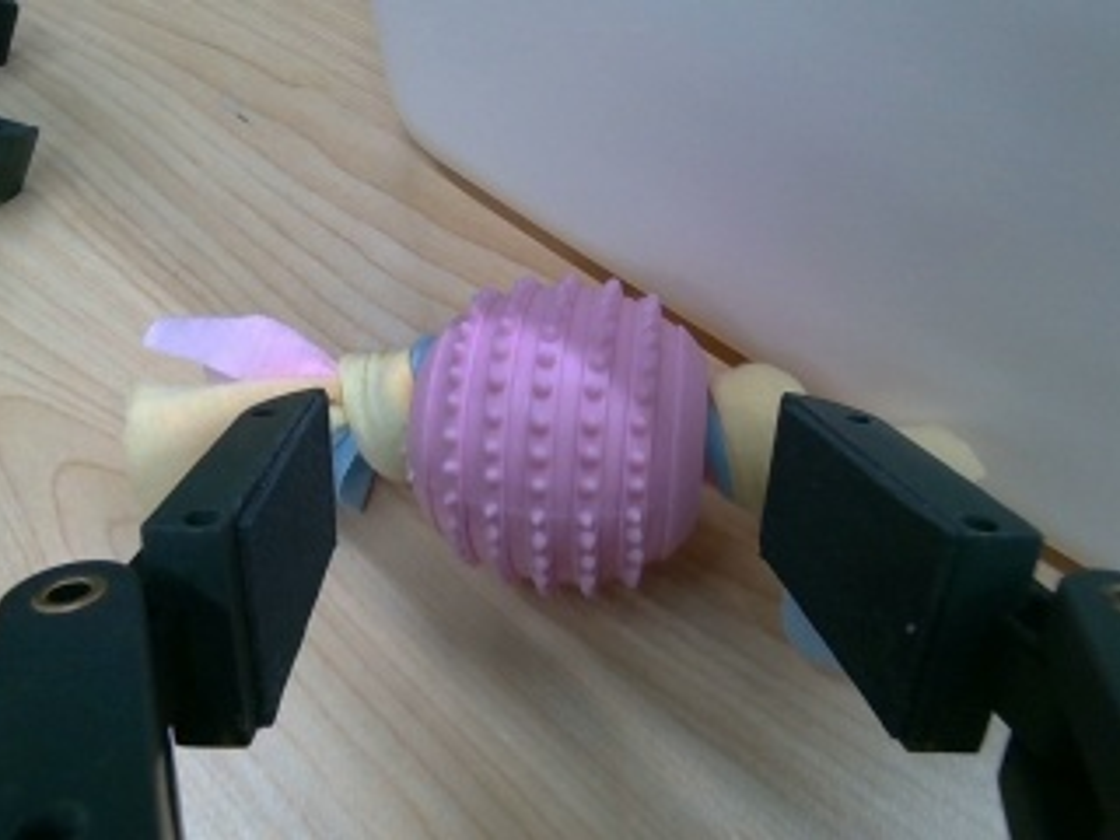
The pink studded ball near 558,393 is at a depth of 11.9 cm.
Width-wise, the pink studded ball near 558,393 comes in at 4.2 cm.
